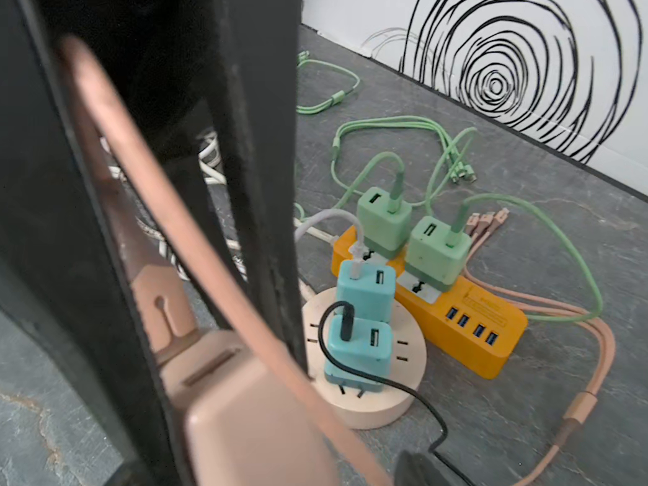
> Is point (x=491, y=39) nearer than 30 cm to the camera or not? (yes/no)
no
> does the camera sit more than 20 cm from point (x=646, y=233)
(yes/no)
yes
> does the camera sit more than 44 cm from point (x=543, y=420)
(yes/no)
no
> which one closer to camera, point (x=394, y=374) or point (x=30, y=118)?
point (x=30, y=118)
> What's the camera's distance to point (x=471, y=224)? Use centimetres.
approx. 44.8 cm
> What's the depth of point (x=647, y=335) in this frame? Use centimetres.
approx. 37.3 cm
